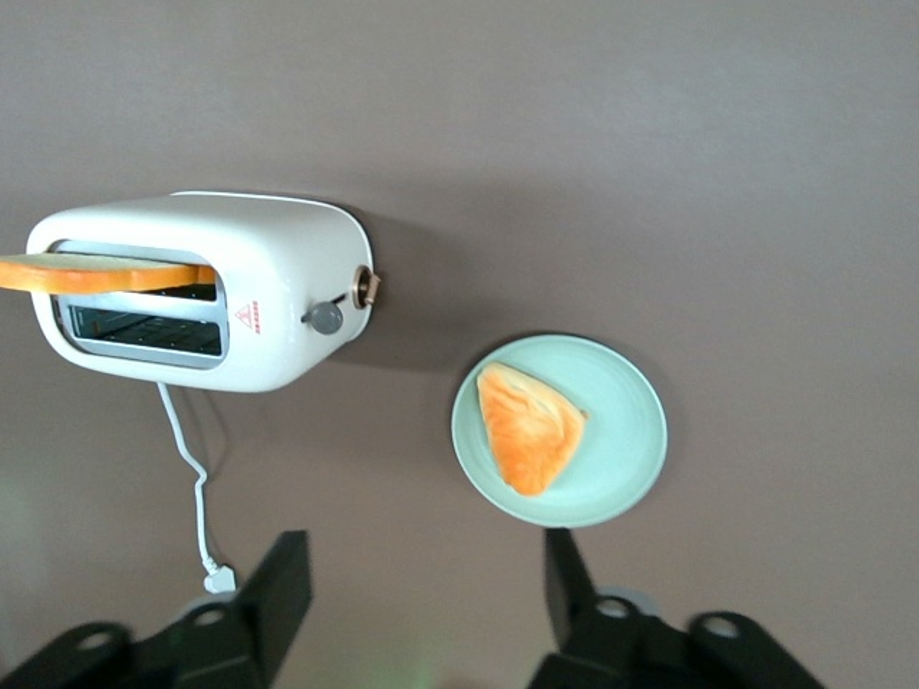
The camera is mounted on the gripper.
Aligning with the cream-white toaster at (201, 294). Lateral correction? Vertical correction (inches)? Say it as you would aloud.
Left: seven inches and up: two inches
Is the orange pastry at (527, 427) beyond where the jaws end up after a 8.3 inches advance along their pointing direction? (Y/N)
Y
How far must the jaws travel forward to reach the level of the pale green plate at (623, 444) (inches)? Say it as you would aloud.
Fourteen inches
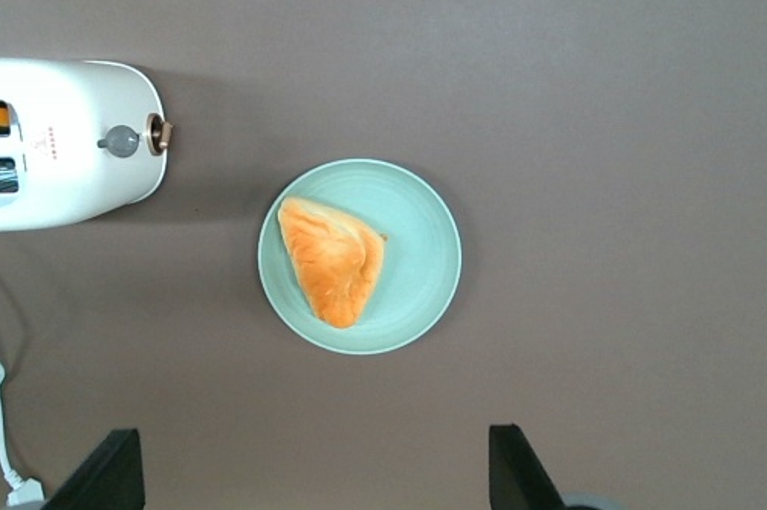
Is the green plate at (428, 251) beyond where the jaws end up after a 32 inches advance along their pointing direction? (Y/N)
N
